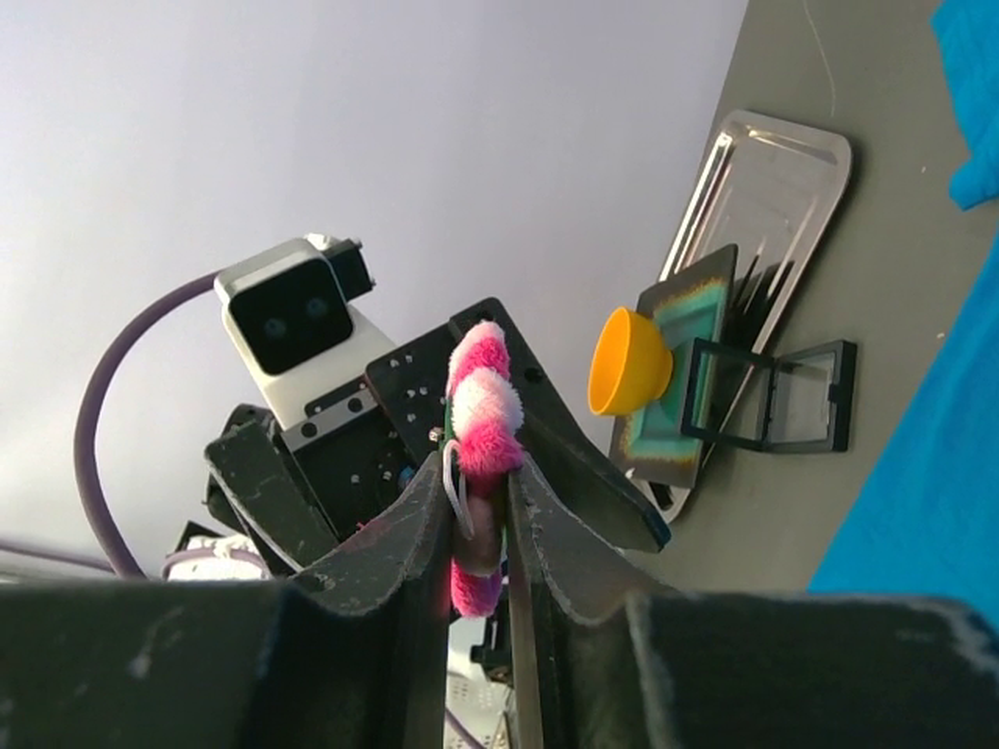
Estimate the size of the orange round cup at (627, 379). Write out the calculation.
Actual span ≈ 9.9 cm
Edges: (615, 416), (648, 318)
Span in pixels = √((648 - 615)² + (416 - 318)²) = 103 px
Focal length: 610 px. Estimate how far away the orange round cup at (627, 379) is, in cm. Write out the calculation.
Depth = focal length × actual span / span in pixels = 610 × 9.9 / 103 = 58.6 cm
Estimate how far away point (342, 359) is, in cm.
24.7
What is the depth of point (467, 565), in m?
0.122
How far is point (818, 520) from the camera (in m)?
0.368
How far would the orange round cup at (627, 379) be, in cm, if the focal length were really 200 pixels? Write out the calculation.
Depth = focal length × actual span / span in pixels = 200 × 9.9 / 103 = 19.2 cm
